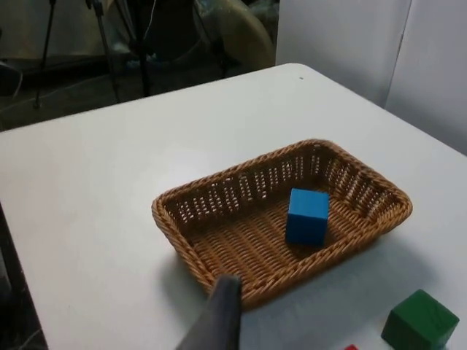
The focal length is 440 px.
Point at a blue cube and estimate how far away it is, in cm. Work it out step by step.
Pixel: (306, 215)
Edges: (304, 244), (310, 190)
Size in the image = sqrt((310 - 304)^2 + (244 - 190)^2) = 54 px
Actual size: about 7.0 cm
Depth = focal length * actual size / size in the image = 440 * 7.0 / 54 = 57.0 cm
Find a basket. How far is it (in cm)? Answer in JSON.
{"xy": [166, 219], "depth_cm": 53.5}
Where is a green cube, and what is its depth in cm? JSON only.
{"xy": [421, 321], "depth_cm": 45.1}
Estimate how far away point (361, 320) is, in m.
0.51
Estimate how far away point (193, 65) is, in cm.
276.0
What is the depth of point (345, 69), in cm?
102.2
